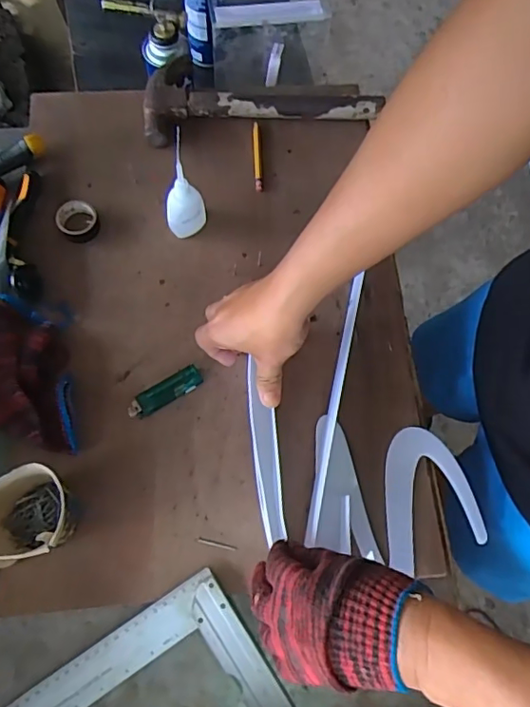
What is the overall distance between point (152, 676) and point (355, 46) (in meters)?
1.860

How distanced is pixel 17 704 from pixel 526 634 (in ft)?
3.657

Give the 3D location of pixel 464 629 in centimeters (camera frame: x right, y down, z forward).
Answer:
(13.0, 18.0, 34.8)

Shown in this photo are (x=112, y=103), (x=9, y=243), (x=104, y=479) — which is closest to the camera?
(x=104, y=479)

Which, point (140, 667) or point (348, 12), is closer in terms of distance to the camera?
point (140, 667)

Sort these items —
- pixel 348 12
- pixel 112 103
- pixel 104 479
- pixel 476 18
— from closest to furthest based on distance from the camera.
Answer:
pixel 476 18 < pixel 104 479 < pixel 112 103 < pixel 348 12

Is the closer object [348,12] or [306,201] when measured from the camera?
[306,201]

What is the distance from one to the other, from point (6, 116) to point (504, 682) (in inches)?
62.90

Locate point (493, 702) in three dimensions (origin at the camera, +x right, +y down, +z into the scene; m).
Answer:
(0.136, 0.208, 0.319)

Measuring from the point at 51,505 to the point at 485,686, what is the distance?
1.241 ft

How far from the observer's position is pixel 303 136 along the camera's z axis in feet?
2.207

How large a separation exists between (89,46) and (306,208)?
23.61 inches

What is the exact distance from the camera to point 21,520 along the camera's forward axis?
0.487 m

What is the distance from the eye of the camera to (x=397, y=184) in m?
0.340

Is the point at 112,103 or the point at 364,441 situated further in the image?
the point at 112,103

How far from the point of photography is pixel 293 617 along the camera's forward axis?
380mm

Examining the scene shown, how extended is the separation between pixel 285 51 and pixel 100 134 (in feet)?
0.903

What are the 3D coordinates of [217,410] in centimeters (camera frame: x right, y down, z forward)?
(-5.0, 6.0, 55.4)

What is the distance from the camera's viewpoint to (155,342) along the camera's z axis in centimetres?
57.4

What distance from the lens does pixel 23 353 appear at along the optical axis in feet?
1.735

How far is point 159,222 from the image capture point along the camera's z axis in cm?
62.3

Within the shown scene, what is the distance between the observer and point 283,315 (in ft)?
1.381

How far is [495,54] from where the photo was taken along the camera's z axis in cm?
27.1
